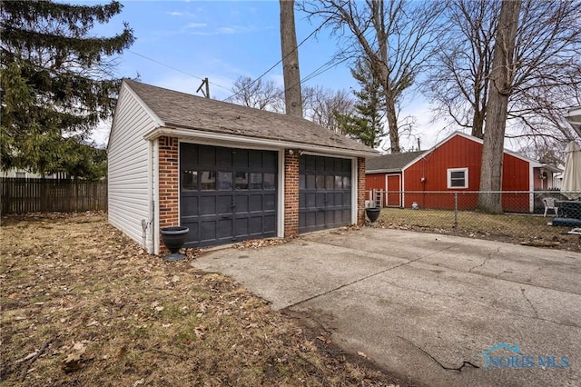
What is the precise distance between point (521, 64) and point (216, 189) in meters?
13.5

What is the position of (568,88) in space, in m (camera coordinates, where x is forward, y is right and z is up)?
(11.45, 11.37, 4.28)

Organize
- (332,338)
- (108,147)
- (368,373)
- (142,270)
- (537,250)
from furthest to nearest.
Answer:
(108,147)
(537,250)
(142,270)
(332,338)
(368,373)

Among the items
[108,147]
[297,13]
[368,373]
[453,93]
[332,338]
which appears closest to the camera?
[368,373]

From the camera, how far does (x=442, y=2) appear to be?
13.8 meters

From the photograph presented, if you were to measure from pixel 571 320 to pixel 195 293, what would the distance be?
4175mm

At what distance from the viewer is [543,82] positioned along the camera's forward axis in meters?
12.1

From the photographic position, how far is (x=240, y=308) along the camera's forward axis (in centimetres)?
318

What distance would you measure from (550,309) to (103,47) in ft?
55.9

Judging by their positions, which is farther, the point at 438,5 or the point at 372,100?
the point at 372,100

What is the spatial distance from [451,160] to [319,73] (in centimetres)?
918

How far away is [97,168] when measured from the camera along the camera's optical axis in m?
13.5

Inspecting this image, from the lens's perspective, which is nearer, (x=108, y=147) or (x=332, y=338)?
(x=332, y=338)

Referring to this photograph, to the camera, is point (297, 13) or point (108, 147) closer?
point (108, 147)

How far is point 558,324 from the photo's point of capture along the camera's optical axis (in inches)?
110

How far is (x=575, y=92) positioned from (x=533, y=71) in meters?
1.73

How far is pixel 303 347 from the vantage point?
2430 millimetres

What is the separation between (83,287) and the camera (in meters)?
3.86

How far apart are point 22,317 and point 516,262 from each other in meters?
7.23

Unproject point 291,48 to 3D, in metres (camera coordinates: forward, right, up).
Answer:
(13.68, 0.07, 7.07)

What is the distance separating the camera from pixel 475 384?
6.44ft

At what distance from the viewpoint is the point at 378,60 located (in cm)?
1714

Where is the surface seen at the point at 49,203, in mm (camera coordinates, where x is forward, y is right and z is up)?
(12820, -11028, -436)
